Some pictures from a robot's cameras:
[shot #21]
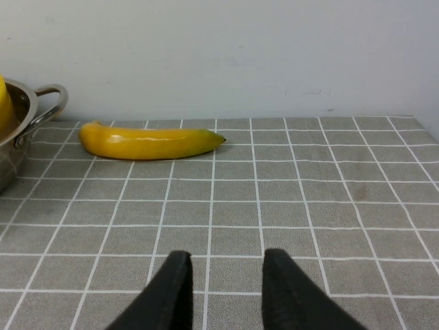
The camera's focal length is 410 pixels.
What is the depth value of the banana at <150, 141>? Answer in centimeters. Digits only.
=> 47.8
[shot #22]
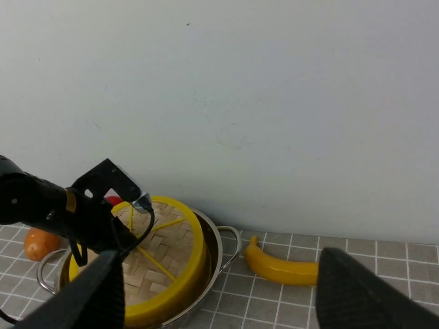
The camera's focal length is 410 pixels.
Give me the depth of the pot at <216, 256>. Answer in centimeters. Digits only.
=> 68.0
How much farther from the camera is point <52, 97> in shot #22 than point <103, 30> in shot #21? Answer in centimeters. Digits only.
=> 17.8
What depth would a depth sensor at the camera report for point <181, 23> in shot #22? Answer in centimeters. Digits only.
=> 57.5
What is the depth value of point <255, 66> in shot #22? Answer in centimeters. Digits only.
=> 59.1
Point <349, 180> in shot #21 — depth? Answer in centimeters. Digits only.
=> 45.8
